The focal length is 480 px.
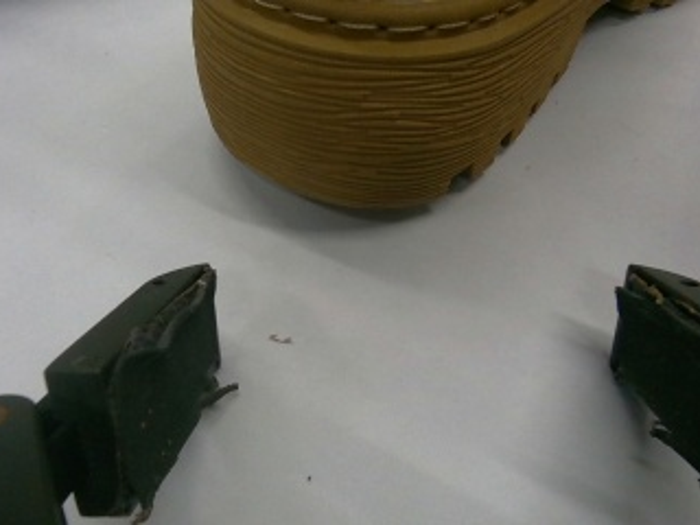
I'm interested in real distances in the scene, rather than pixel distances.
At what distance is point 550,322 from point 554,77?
7.4 centimetres

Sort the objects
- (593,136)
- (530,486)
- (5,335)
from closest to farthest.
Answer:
(530,486) < (5,335) < (593,136)

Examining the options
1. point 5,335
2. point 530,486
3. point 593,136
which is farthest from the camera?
point 593,136

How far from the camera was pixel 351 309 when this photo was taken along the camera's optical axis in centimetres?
11.1

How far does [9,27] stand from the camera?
184 mm

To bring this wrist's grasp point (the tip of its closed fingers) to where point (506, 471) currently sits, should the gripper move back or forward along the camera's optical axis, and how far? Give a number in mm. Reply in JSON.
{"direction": "back", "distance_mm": 22}

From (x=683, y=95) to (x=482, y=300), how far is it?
0.107m

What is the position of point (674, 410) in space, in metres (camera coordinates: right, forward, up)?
(0.050, 0.071, -0.023)

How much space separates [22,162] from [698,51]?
8.82 inches

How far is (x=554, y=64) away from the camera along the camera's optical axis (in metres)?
0.122

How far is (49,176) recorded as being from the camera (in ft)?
0.453

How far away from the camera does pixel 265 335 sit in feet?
0.353

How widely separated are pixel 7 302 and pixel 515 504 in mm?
120

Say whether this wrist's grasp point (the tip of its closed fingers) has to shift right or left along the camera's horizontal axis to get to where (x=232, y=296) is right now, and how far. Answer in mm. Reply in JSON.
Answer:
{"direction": "left", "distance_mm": 42}

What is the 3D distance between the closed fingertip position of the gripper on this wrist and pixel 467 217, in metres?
0.028

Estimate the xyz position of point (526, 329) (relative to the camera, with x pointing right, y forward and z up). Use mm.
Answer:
(40, 106, -15)

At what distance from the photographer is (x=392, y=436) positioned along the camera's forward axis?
9.4 cm

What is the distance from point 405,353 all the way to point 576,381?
37 millimetres

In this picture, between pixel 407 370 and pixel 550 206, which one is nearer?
pixel 407 370

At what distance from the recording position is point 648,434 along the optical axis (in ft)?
0.301

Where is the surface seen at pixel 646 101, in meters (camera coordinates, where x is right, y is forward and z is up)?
(0.095, 0.147, 0.052)

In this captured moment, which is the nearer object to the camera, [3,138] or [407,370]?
[407,370]

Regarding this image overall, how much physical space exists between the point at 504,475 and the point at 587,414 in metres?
0.022

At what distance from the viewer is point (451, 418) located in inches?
3.76

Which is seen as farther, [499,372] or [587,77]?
[587,77]

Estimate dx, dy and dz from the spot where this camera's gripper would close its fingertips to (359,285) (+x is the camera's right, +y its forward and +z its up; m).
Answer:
(-0.012, 0.002, 0.001)

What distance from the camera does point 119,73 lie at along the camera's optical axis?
0.542 ft
